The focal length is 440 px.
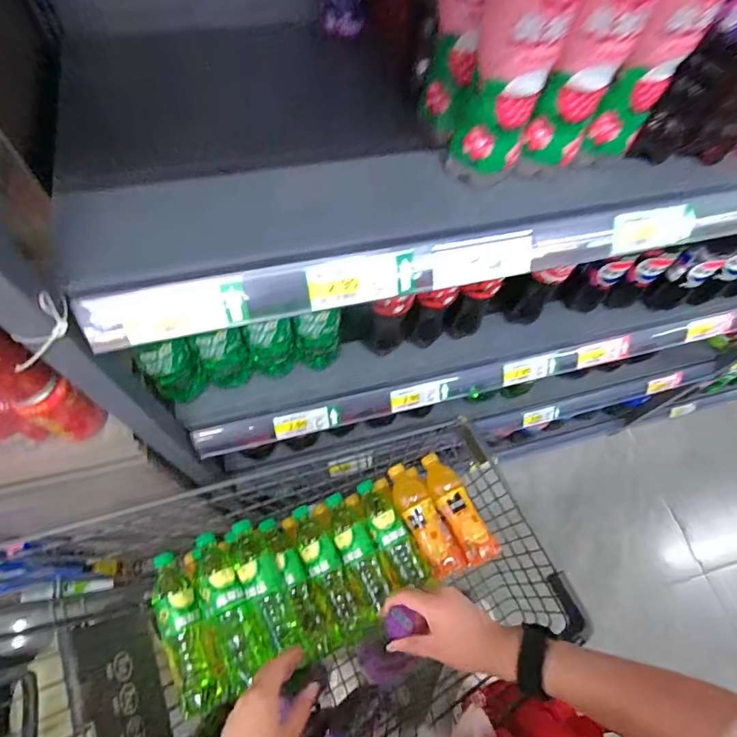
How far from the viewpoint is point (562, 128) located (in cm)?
38.0

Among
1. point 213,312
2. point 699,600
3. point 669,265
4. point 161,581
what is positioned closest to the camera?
point 213,312

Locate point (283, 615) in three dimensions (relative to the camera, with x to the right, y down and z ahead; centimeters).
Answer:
(-13.4, 39.1, 69.5)

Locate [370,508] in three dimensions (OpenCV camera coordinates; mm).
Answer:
(4, 254, 799)

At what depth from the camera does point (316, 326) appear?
0.534m

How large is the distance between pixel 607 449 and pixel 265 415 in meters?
1.236

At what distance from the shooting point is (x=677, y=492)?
1.441m

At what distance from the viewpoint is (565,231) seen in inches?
19.15

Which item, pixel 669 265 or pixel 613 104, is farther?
pixel 669 265

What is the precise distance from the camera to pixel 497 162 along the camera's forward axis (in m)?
0.388

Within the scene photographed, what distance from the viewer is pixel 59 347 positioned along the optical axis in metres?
0.331

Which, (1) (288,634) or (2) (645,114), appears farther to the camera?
(1) (288,634)

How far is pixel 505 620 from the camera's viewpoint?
2.569ft

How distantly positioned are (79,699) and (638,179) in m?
0.863

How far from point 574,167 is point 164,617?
823 millimetres

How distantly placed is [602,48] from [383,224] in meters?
0.258

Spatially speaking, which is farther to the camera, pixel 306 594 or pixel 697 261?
pixel 306 594

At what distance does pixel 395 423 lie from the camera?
90.3 centimetres

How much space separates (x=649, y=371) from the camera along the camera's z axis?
108.4 cm

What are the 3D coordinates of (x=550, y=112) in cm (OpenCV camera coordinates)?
(15.4, -21.7, 37.4)

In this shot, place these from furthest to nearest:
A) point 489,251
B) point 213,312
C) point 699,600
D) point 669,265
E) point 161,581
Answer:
point 699,600 > point 161,581 > point 669,265 > point 489,251 > point 213,312

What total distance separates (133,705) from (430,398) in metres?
0.573

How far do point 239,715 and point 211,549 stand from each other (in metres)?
0.376
